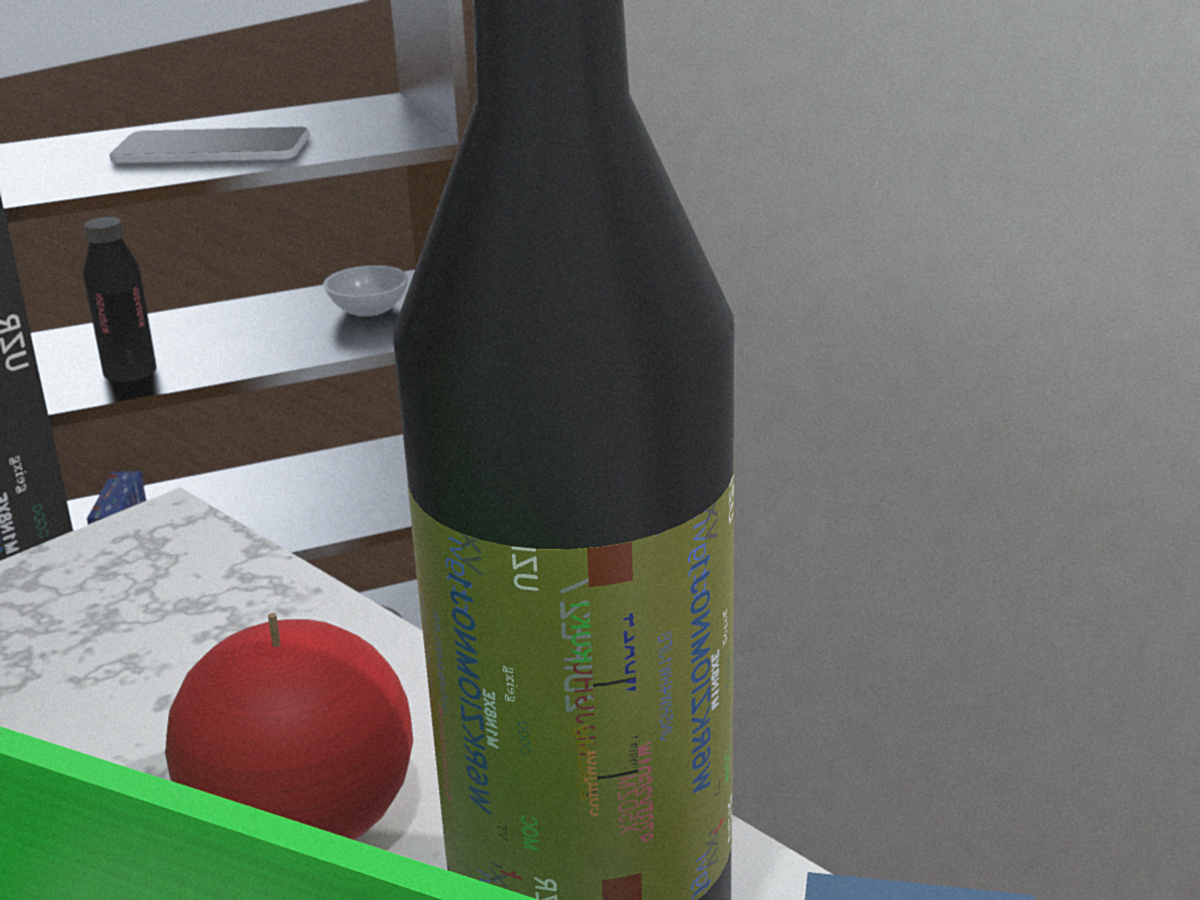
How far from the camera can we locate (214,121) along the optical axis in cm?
145.4

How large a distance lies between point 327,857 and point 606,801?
0.090 metres

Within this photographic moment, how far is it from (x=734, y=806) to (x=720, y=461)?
0.560 m

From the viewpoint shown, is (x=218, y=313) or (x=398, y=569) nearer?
(x=218, y=313)

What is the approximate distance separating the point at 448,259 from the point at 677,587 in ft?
0.288

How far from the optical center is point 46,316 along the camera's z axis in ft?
9.956

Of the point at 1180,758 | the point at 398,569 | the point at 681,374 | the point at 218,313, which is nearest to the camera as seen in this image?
the point at 681,374

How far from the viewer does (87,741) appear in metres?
0.526

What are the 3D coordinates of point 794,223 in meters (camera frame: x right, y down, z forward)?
(0.086, -0.100, 0.692)

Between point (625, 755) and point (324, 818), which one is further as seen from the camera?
point (324, 818)

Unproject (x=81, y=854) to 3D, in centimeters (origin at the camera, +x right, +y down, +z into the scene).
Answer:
(-10.8, 8.4, 32.7)

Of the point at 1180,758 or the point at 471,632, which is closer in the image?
the point at 471,632

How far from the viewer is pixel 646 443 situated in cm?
32.7

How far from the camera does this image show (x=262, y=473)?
1612 millimetres

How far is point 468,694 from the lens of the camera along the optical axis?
362 mm

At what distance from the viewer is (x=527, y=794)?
0.366m

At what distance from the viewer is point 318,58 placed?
4.878m

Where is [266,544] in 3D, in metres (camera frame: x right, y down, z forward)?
(-0.135, 0.038, 0.638)

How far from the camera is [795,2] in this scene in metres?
0.650

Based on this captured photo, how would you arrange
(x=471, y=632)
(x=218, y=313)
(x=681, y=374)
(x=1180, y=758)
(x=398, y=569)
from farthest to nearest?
(x=398, y=569), (x=218, y=313), (x=1180, y=758), (x=471, y=632), (x=681, y=374)

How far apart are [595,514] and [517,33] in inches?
3.89

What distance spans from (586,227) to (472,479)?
0.059m

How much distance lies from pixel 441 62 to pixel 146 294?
75.54 inches
